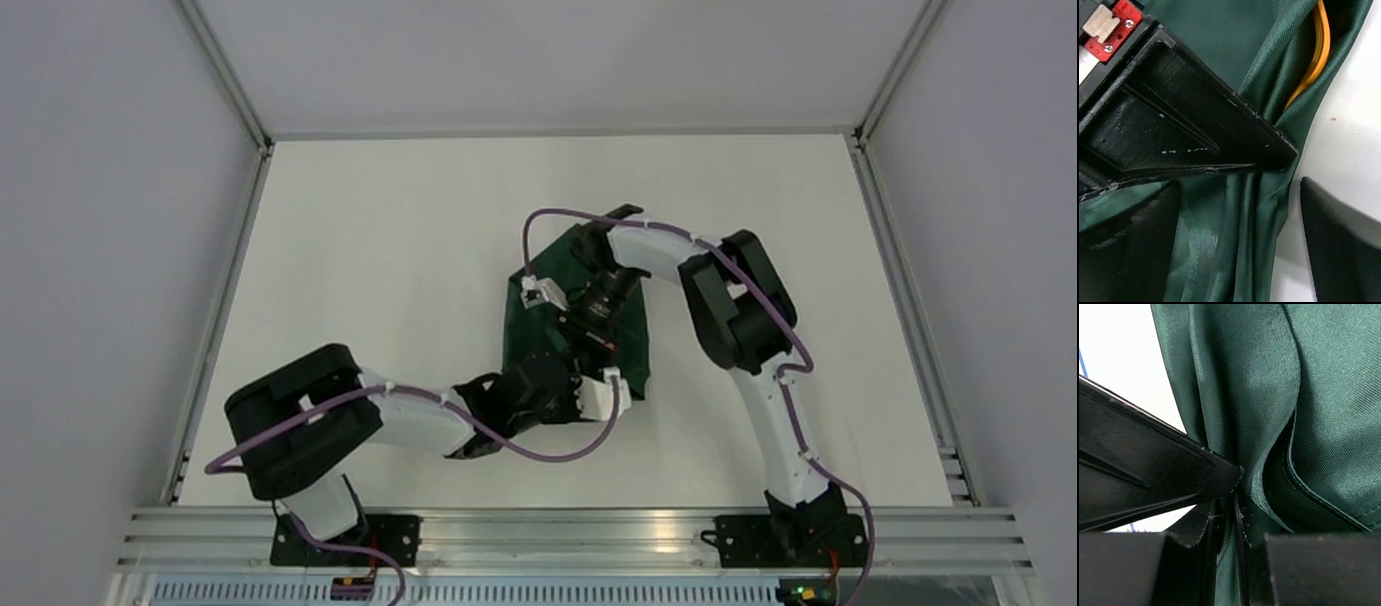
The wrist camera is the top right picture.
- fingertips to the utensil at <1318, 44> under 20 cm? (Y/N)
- Y.
